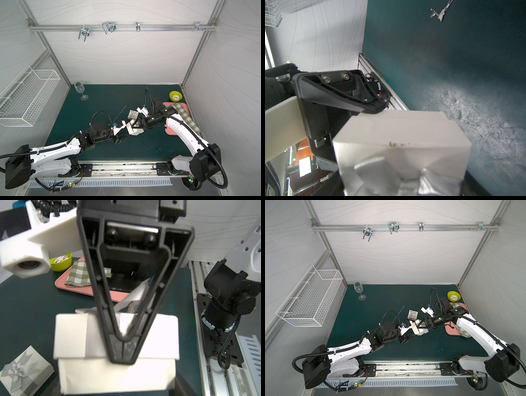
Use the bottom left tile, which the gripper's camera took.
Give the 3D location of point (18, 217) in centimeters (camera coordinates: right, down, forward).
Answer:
(-8.5, -5.8, 9.9)

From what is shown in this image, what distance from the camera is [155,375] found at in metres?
0.086

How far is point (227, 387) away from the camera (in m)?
0.282

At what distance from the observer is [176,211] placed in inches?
3.48

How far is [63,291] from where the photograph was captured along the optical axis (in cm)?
47.5

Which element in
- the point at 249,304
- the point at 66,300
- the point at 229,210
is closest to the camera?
the point at 249,304

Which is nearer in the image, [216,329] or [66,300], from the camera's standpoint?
[216,329]

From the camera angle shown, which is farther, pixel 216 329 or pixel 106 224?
pixel 216 329

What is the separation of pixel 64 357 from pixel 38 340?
338mm

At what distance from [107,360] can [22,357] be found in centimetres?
29.4

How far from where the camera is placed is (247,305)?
0.279 metres

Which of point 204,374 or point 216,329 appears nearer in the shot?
point 204,374

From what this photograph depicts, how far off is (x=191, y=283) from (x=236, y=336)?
0.208 meters

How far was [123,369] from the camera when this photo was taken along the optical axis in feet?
0.269

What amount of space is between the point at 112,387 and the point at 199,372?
0.278 metres

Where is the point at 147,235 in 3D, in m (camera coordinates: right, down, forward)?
(0.010, -0.035, 0.084)

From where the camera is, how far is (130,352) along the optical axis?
8.0cm

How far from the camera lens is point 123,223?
0.266 ft

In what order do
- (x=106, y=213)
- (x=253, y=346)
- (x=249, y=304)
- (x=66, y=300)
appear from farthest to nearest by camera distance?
1. (x=66, y=300)
2. (x=253, y=346)
3. (x=249, y=304)
4. (x=106, y=213)

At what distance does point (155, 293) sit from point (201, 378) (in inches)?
11.08

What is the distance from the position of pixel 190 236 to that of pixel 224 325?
33.3 centimetres

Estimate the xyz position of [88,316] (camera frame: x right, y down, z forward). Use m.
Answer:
(-0.025, 0.011, 0.081)

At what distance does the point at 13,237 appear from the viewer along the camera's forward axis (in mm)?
95
